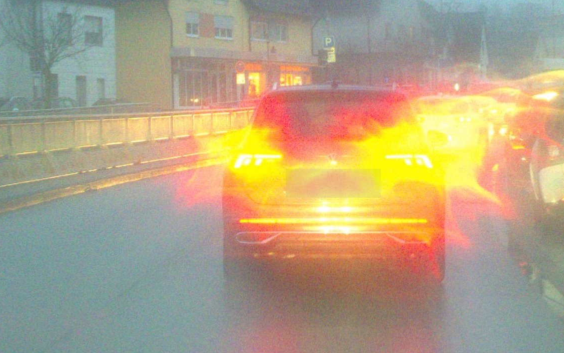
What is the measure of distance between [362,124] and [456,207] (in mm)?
942

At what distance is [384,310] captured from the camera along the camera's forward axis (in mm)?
12794

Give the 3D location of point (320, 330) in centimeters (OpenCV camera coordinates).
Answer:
(25, 99, 1119)

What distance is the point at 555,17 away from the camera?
163 feet

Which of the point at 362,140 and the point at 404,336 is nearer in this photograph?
the point at 404,336

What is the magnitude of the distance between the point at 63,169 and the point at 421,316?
1647 cm

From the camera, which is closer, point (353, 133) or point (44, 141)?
point (353, 133)

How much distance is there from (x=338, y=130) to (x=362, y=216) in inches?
26.3

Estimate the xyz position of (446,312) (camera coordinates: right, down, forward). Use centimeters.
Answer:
(121, 99, 1260)

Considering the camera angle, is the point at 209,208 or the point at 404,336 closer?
the point at 404,336

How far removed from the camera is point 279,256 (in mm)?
12963

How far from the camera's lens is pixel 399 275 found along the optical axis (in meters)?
12.9

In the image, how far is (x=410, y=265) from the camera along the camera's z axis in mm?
12829

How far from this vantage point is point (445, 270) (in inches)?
509

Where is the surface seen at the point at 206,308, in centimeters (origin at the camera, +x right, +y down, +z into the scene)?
(-55, 95, 1249)

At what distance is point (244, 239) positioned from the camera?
1297 cm

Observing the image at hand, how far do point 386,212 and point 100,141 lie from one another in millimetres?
19525

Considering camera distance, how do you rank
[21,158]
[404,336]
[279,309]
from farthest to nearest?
[21,158] > [279,309] > [404,336]

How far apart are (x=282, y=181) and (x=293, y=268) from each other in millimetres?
661

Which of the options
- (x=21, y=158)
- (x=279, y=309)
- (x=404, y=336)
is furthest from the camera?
(x=21, y=158)

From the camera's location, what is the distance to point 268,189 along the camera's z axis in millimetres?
12955

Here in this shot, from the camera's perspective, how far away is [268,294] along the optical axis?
1295 centimetres

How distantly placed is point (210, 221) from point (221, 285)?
1.67 feet
